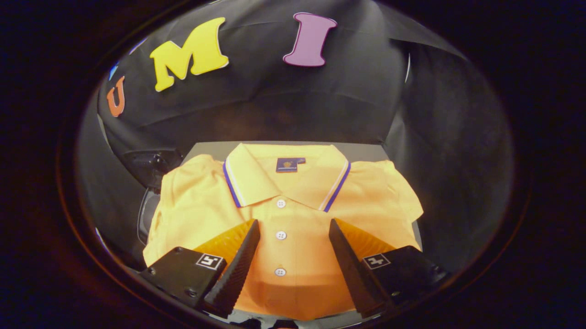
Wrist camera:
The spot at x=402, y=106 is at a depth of 405 millimeters.
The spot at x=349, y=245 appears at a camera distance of 85 millimeters.
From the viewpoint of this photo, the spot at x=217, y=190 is 142 millimeters away.
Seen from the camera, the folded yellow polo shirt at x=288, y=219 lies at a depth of 128 millimeters.
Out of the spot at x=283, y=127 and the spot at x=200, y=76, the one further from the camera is the spot at x=283, y=127.
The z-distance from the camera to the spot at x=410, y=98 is 346 millimeters.
